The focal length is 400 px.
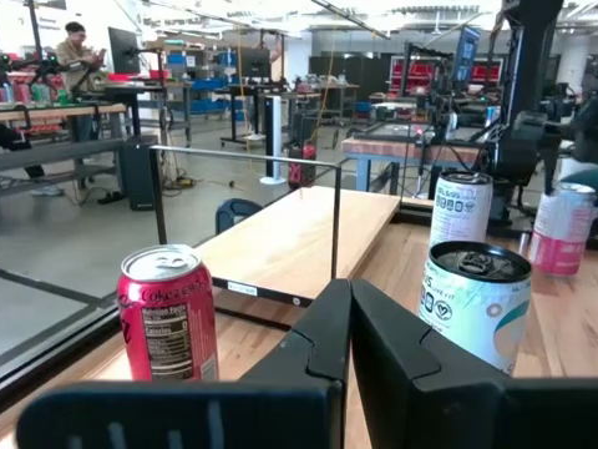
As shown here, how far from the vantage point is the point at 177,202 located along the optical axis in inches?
138.57

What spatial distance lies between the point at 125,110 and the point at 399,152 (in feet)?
9.15

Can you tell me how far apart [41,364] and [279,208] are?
0.40 m

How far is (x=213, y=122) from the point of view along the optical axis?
5040 millimetres

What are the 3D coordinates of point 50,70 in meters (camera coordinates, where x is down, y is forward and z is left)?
(-1.163, 3.104, 1.876)

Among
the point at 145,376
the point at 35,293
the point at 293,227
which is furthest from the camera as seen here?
the point at 35,293

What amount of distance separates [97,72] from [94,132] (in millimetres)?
512

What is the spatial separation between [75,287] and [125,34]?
2811 mm

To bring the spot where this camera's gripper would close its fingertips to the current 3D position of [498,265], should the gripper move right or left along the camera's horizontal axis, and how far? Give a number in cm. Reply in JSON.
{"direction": "right", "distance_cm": 9.7}

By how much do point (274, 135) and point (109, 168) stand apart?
5.225 ft

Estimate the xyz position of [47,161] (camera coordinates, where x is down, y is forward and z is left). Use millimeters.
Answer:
(-485, 3169, 1934)

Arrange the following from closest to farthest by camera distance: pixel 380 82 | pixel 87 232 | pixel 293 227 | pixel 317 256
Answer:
pixel 317 256, pixel 293 227, pixel 87 232, pixel 380 82

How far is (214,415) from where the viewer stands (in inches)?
1.40

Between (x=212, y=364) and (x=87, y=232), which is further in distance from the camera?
(x=87, y=232)

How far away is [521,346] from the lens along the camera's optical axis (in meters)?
0.40

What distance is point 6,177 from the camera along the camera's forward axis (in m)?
3.49

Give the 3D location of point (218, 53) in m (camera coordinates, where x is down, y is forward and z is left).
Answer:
(-1.948, 4.628, 0.910)

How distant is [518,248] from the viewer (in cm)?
63.9

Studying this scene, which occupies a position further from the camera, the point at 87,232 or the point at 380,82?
the point at 380,82

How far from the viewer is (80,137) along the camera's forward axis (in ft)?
11.81

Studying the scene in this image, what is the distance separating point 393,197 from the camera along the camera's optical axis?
758 millimetres

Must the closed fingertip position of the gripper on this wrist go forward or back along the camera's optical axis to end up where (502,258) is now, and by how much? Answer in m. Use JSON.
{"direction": "forward", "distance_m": 0.117}

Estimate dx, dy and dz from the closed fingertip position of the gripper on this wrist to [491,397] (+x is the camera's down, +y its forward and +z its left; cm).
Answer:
(-0.4, -7.2, -0.4)

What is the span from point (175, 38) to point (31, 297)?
345.4 centimetres

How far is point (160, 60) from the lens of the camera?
4.25m

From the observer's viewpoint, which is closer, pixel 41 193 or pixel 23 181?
pixel 23 181

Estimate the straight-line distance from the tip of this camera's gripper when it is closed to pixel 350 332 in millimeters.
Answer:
26
